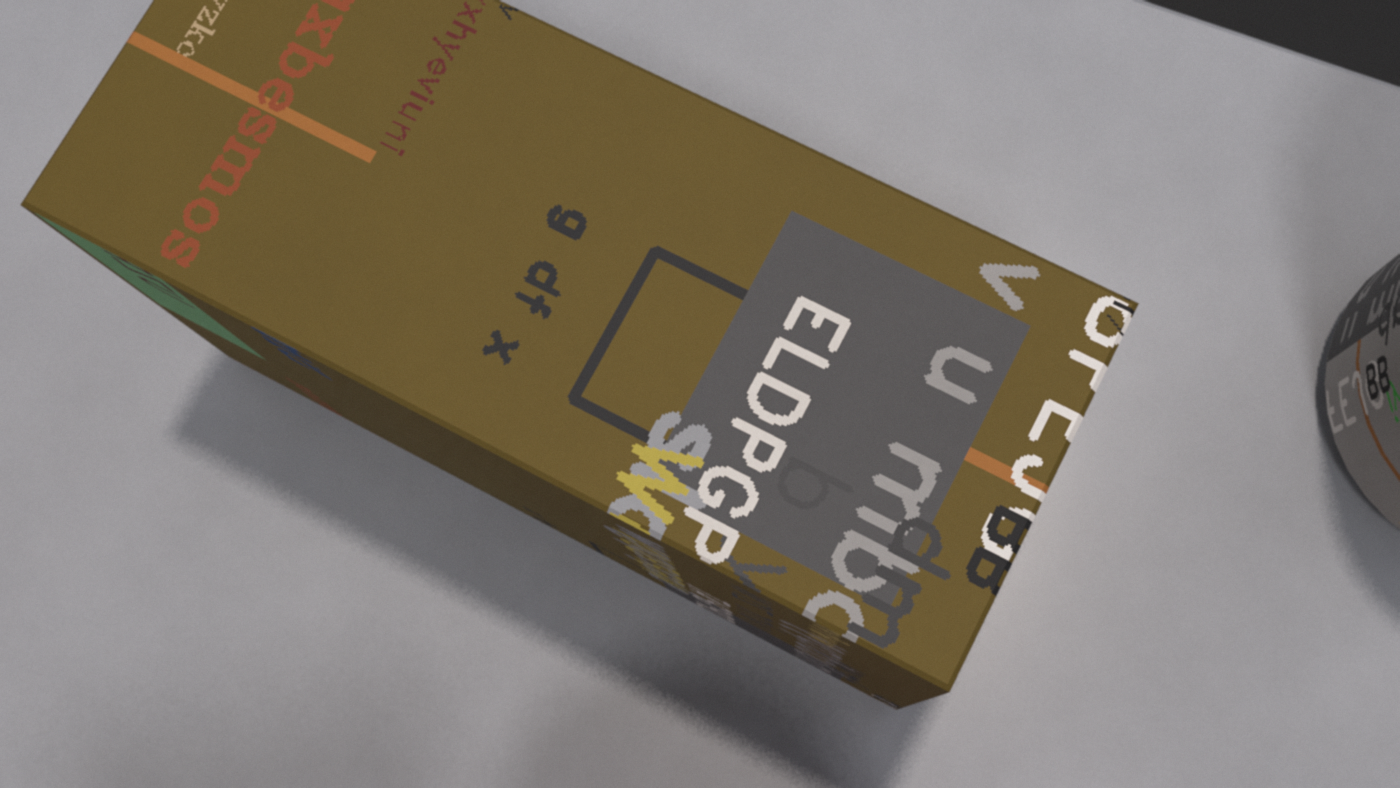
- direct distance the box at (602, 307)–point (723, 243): 20mm
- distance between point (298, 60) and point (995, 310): 113mm
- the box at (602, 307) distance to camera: 225mm
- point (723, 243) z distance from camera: 226mm
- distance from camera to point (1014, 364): 220mm
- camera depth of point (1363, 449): 293mm
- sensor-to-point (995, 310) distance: 222mm
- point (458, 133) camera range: 232mm
